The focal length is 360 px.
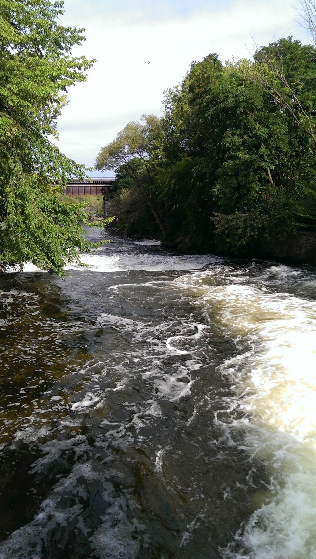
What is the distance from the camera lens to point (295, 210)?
14.3 meters

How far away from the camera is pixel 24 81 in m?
7.75

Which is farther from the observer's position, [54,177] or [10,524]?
[54,177]

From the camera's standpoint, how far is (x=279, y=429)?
4505mm

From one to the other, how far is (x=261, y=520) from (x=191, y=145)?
876 inches

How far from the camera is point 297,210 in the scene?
46.7 feet

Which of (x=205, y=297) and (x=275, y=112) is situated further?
(x=275, y=112)

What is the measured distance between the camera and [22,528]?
331cm

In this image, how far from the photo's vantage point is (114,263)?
62.5 feet

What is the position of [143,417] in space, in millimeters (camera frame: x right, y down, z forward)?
(-198, 1865, 4926)

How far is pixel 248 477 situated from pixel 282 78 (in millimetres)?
16358

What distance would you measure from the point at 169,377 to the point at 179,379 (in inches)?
7.2

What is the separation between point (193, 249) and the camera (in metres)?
22.4

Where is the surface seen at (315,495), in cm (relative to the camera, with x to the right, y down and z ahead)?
(154, 211, 356)

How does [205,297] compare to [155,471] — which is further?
[205,297]

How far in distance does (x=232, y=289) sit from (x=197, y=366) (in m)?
5.69

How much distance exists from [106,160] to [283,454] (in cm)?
3167

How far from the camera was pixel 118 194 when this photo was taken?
149ft

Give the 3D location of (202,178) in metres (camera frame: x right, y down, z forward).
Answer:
(2.51, -5.66, 20.53)

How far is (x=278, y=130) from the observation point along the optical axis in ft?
50.5

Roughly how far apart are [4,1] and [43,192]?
13.6 ft

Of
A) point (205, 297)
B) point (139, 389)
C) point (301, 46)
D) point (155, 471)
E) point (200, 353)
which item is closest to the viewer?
point (155, 471)

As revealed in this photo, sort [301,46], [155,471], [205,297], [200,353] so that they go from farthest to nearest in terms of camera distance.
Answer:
[301,46] > [205,297] > [200,353] > [155,471]
